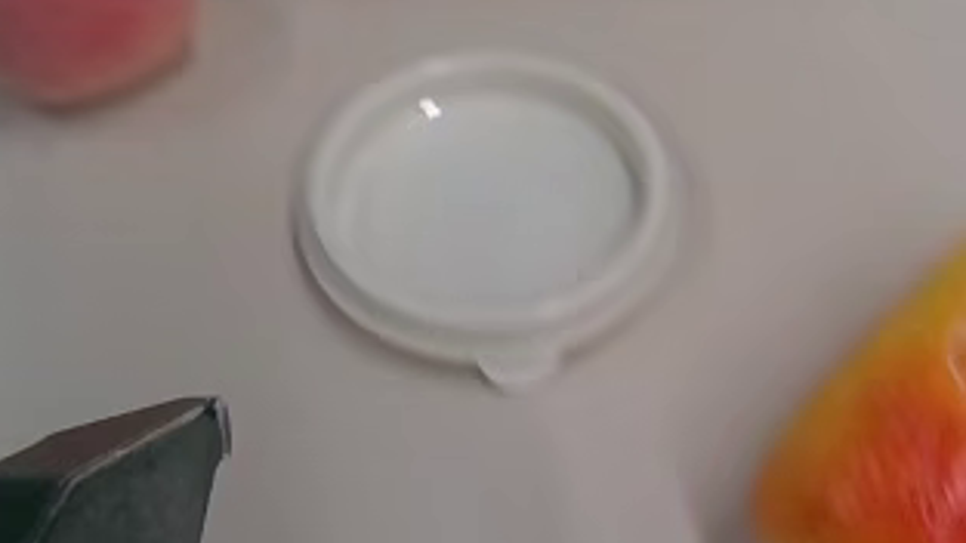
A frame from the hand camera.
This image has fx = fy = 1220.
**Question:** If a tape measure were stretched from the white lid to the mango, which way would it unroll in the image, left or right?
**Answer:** right

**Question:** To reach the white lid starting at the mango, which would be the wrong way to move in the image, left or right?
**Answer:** right

